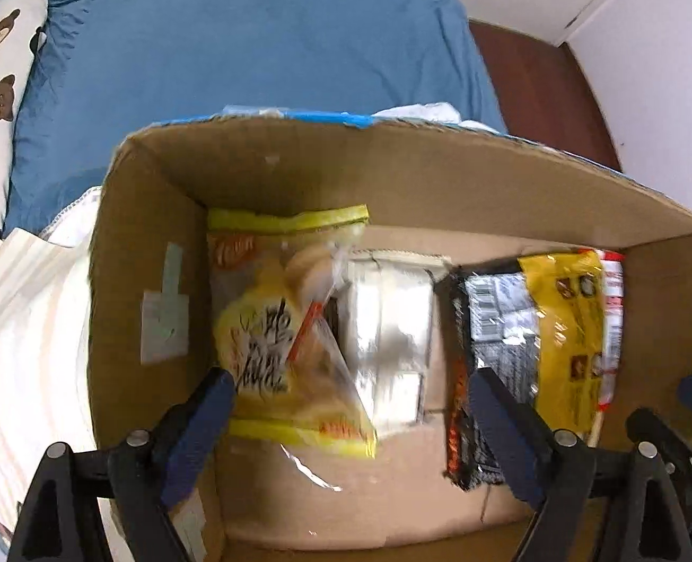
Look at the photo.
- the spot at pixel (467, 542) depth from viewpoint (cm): 17
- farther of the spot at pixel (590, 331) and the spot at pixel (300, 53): spot at pixel (300, 53)
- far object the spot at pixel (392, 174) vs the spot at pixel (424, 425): spot at pixel (424, 425)
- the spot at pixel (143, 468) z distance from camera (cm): 6
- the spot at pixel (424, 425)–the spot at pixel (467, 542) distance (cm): 11
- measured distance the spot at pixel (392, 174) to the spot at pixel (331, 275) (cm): 5
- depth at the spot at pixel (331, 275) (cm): 15
